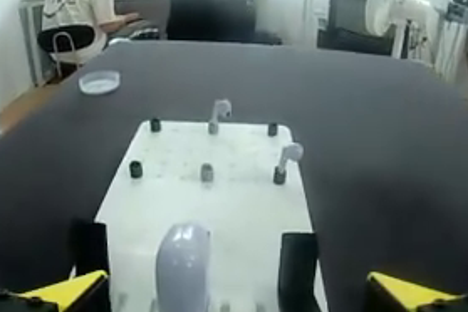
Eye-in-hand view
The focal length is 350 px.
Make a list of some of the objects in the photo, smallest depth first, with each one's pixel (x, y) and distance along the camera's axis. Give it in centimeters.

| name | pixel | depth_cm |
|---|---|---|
| black plastic bracket | [88, 240] | 18.1 |
| black office chair | [71, 39] | 156.1 |

